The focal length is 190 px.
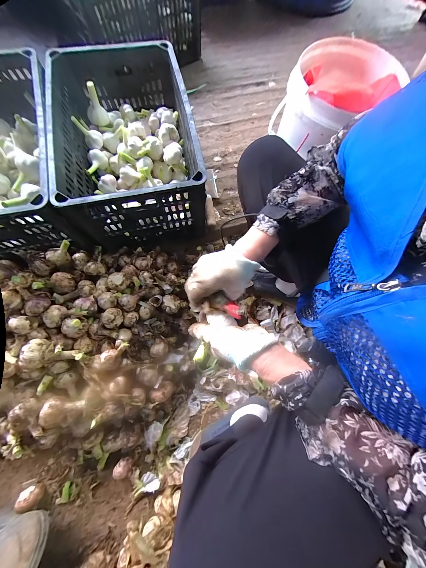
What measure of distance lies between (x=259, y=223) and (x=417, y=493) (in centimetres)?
31.0

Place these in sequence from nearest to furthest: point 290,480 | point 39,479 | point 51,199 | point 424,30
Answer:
1. point 290,480
2. point 51,199
3. point 39,479
4. point 424,30

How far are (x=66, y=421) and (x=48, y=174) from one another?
502 millimetres

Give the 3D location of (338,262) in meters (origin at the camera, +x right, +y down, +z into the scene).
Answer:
(0.153, -0.026, 0.230)

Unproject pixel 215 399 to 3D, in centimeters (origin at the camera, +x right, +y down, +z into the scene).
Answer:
(0.7, 33.3, 54.4)

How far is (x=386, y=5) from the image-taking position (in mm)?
989

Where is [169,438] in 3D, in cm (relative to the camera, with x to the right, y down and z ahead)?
(-11.5, 40.6, 49.9)

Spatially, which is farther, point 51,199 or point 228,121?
point 228,121

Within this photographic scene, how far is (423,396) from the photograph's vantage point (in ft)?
0.444

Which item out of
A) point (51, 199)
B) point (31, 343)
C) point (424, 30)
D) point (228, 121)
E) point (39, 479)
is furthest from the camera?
point (424, 30)

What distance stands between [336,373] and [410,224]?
0.171 meters

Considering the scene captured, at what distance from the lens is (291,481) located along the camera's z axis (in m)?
0.194

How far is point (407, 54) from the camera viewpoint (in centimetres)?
92.9

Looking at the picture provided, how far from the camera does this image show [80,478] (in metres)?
0.485

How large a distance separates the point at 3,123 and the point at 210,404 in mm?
927

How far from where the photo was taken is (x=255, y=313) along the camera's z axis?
1.996 feet

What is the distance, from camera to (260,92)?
0.776m

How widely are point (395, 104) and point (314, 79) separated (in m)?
0.419

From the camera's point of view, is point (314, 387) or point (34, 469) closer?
point (314, 387)

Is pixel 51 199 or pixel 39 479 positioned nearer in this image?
pixel 51 199

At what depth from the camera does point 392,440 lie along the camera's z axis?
0.610ft

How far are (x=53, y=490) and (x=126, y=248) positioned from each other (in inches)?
25.16

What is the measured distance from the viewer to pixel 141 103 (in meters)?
0.595
